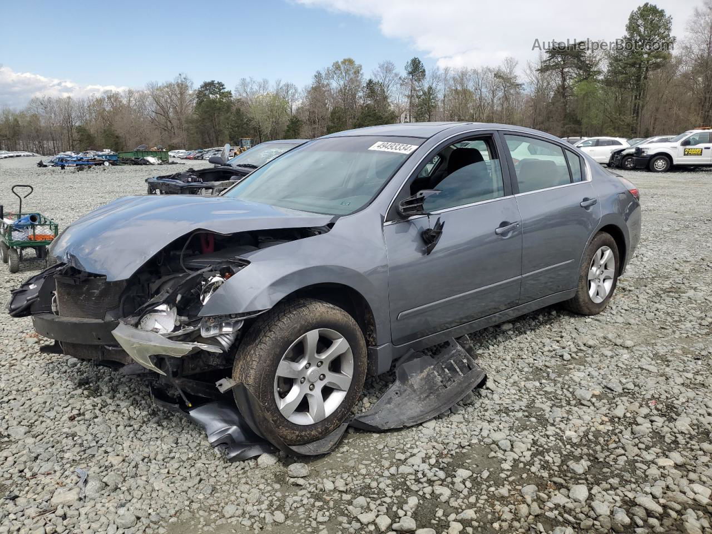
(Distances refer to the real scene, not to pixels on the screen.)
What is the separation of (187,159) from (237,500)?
64251 mm

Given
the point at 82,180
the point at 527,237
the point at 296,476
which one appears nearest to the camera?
the point at 296,476

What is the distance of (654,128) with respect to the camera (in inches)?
2239

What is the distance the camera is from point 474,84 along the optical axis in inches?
3019

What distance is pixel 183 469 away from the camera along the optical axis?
2.90 metres

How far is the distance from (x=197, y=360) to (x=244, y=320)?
0.39m

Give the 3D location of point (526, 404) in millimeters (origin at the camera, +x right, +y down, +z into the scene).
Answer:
(1098, 887, 3576)

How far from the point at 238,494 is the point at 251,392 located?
489 millimetres

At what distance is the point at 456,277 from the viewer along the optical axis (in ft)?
11.8

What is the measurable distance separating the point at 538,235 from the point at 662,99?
6112 cm

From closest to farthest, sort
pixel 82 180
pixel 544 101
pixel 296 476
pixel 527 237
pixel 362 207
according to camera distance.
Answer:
pixel 296 476 → pixel 362 207 → pixel 527 237 → pixel 82 180 → pixel 544 101

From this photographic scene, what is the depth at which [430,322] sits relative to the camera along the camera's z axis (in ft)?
11.7

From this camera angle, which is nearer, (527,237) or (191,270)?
(191,270)

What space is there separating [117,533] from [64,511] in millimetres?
327

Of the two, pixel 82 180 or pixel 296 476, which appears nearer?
pixel 296 476

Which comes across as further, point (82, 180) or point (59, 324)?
point (82, 180)

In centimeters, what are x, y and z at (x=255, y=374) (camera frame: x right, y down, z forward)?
(-50, 53, 276)

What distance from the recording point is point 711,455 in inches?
116

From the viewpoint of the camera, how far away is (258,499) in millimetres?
2672

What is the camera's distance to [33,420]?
3.38 meters

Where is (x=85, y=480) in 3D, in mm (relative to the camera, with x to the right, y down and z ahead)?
(-1356, 1072, 2783)

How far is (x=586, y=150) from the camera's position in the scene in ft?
86.5

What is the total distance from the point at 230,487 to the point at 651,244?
794cm
